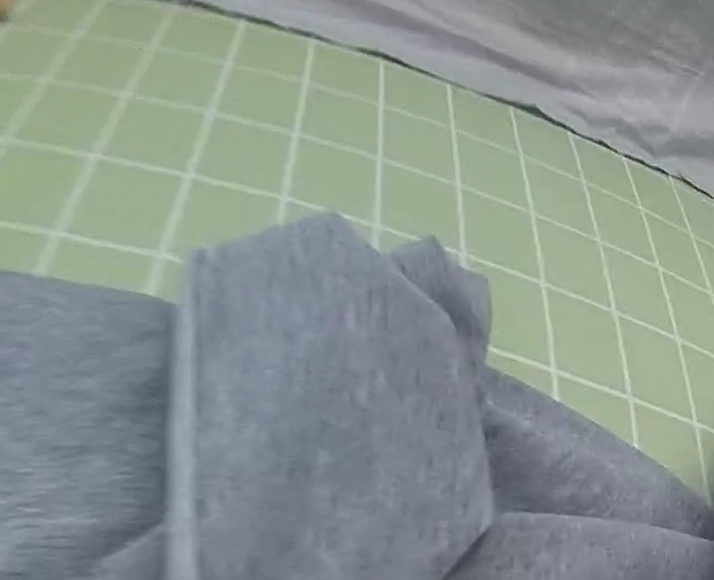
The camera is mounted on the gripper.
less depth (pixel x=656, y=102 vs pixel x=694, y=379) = pixel x=694, y=379
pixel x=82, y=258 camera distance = 24.0 cm
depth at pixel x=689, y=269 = 37.3 cm
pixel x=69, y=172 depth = 26.7 cm
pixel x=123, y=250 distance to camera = 24.8 cm
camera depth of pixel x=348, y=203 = 30.2 cm
